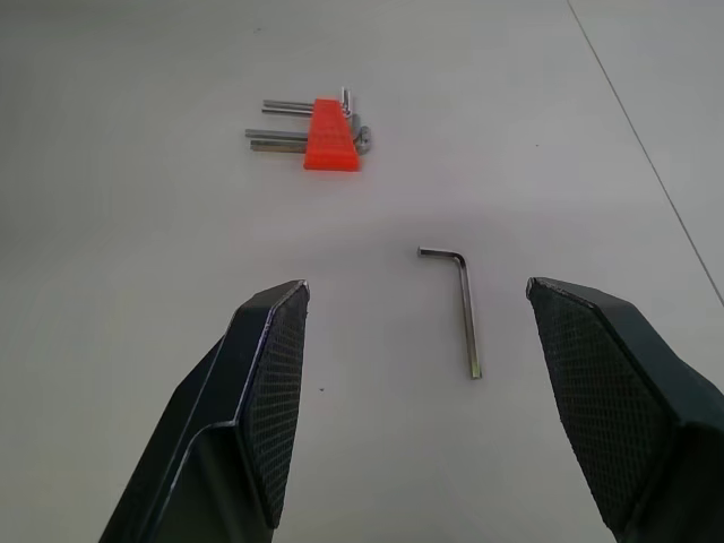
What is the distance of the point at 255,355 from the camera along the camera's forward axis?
0.222 ft

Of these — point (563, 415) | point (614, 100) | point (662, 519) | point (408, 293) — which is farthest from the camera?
point (614, 100)

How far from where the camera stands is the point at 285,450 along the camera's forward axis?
7.6 centimetres

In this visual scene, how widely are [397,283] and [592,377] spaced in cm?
15.0

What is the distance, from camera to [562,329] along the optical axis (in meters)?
0.09

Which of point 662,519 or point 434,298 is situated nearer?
point 662,519

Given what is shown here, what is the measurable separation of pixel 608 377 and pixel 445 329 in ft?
0.48

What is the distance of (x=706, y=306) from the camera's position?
0.26 metres

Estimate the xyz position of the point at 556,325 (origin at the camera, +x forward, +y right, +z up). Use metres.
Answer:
(0.090, 0.040, -0.011)

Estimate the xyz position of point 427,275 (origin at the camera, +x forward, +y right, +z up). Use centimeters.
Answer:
(22.9, 3.6, -0.2)

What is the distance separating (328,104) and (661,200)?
0.23 m

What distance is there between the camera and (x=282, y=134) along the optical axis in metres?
0.25

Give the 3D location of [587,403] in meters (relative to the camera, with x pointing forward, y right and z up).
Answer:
(0.076, 0.039, -0.023)

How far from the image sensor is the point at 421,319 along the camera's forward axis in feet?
0.71

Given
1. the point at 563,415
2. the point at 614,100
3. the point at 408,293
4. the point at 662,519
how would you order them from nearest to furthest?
1. the point at 662,519
2. the point at 563,415
3. the point at 408,293
4. the point at 614,100

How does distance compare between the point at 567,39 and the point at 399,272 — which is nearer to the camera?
the point at 399,272

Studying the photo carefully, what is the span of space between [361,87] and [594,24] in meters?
0.23

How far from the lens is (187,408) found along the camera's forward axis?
0.06 metres

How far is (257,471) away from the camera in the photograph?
64 millimetres

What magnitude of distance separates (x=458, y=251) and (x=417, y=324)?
52mm

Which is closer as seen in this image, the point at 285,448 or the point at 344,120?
the point at 285,448

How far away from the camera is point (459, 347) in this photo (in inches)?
8.34

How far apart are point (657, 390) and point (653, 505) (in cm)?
1.6
